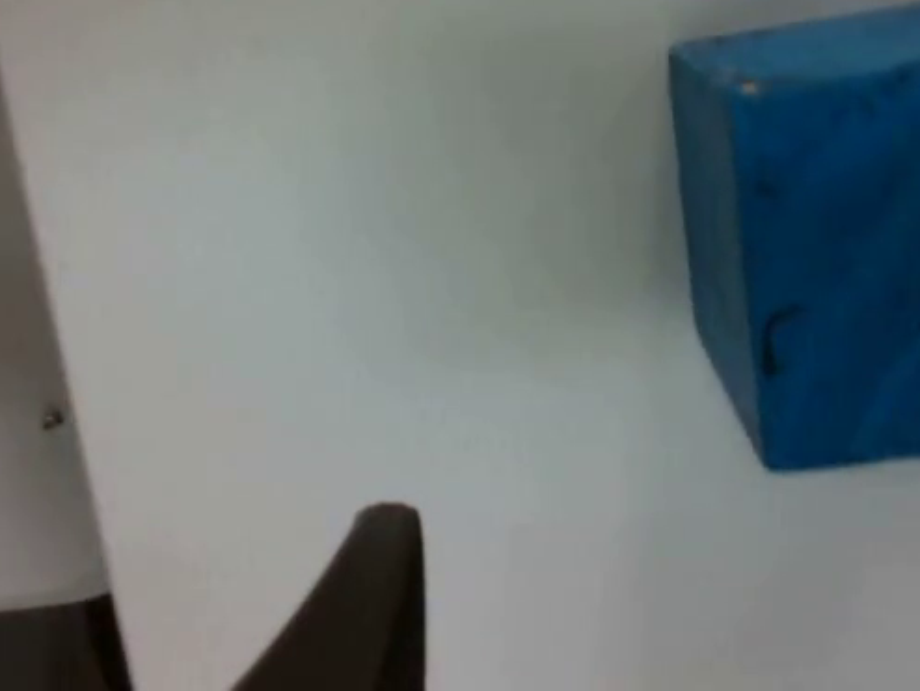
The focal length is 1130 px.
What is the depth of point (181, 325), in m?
0.189
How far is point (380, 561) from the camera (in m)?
0.103
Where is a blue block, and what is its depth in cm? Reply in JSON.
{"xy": [874, 159], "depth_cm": 13.1}
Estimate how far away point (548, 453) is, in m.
0.196
